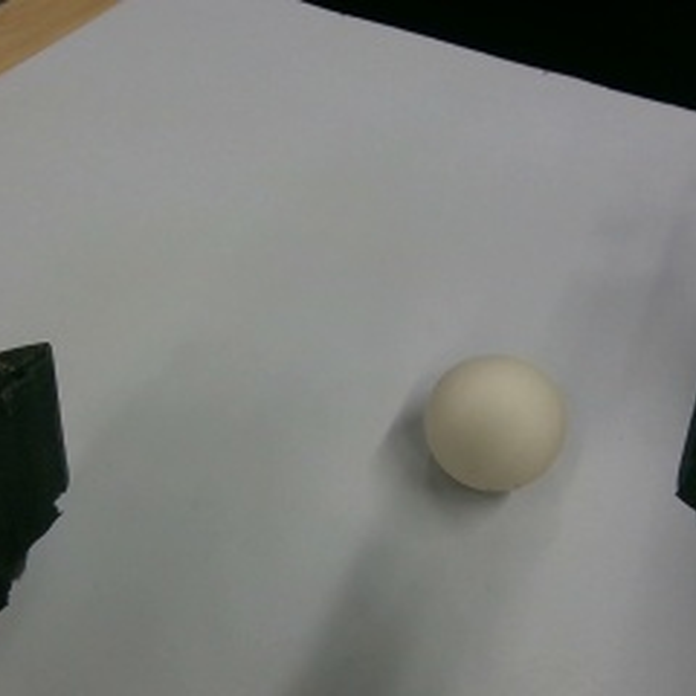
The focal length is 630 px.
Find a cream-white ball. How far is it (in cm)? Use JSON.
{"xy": [494, 413], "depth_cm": 16.9}
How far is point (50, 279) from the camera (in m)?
0.242
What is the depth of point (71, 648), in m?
0.163
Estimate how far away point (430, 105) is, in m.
0.323
